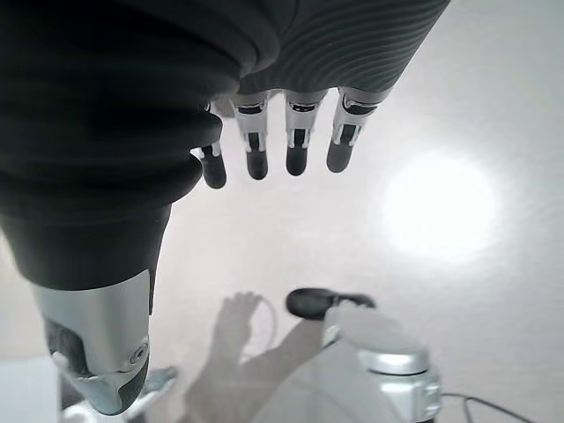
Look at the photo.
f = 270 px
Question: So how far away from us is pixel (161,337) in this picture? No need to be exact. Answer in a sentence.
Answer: In camera coordinates, pixel (161,337) has a depth of 70 centimetres.

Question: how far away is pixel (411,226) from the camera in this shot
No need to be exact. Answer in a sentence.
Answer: The camera is separated from pixel (411,226) by 55 centimetres.

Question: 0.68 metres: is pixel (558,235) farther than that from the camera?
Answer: no

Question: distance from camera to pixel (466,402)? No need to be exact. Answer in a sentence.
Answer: Pixel (466,402) is at a depth of 50 centimetres.

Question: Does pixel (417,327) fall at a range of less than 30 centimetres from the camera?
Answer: no

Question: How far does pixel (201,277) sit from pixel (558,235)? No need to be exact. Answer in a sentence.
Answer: The distance of pixel (558,235) from pixel (201,277) is about 72 centimetres.

